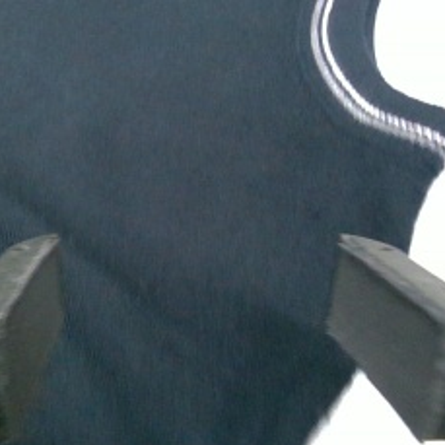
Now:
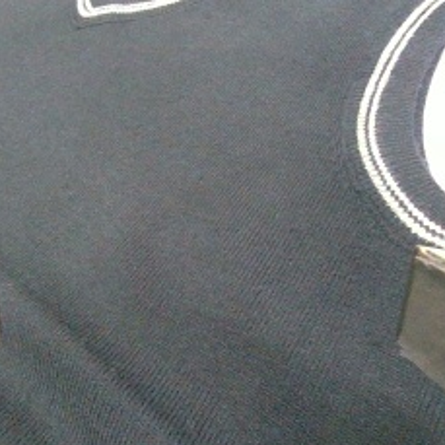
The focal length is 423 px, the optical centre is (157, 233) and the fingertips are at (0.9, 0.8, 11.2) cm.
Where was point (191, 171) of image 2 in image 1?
[150, 69]
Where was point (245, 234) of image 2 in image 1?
[200, 124]
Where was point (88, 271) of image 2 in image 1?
[48, 159]
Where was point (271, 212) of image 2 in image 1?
[224, 105]
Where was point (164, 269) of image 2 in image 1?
[122, 156]
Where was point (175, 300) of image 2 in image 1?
[132, 181]
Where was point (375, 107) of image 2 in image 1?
[328, 9]
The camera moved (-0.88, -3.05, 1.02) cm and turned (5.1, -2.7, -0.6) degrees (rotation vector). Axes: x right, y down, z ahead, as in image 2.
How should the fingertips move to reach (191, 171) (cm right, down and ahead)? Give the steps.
Match in image 1: (150, 69)
Lens distortion: small
With the camera's turn undone = (150, 69) rotated by (-5.1, 2.7, 0.6) degrees = (171, 111)
Disparity in y = 111 − 171 = -60 px
Pixels from centre = 111 − 233 = -122 px
Depth = (focal length × move down − pixels from centre × move ahead) ÷ disparity = (423 × (-3.05) − (-122) × 1.02) ÷ (-60) = (-1290.15 − (-124.44)) ÷ (-60) = -1165.71 ÷ (-60) = 19.4 cm
Right of the camera = (x − centre x) × depth ÷ focal length = (191 − 157) × 19.4 ÷ 423 = 1.6 cm
Down from the camera = (y − centre y) × depth ÷ focal length = (171 − 233) × 19.4 ÷ 423 = -2.8 cm
Offset = (right, down, depth) − fingertips = (1.6, -2.8, 19.4) − (0.9, 0.8, 11.2) = (0.7, -3.6, 8.2) cm
Between the fingers? no
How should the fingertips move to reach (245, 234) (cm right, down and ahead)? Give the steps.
Match in image 1: (200, 124)
Lens distortion: small
With the camera's turn undone = (200, 124) rotated by (-5.1, 2.7, 0.6) degrees = (220, 163)
Disparity in y = 163 − 234 = -71 px
Pixels from centre = 163 − 233 = -70 px
Depth = (focal length × move down − pixels from centre × move ahead) ÷ disparity = (423 × (-3.05) − (-70) × 1.02) ÷ (-71) = (-1290.15 − (-71.4)) ÷ (-71) = -1218.75 ÷ (-71) = 17.2 cm
Right of the camera = (x − centre x) × depth ÷ focal length = (245 − 157) × 17.2 ÷ 423 = 3.6 cm
Down from the camera = (y − centre y) × depth ÷ focal length = (234 − 233) × 17.2 ÷ 423 = 0.0 cm
Offset = (right, down, depth) − fingertips = (3.6, 0.0, 17.2) − (0.9, 0.8, 11.2) = (2.7, -0.8, 6.0) cm
Between the fingers? no
